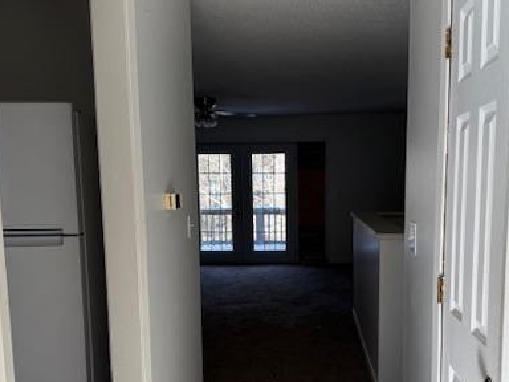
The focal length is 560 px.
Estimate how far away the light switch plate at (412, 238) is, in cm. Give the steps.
Edges: (412, 221), (412, 255)
Physical size ≈ 14.9 cm
Size in pixels = 255 - 221 = 34 px
Distance from the camera = focal length × physical size / size in pixels = 560 × 14.9 / 34 = 245.4 cm
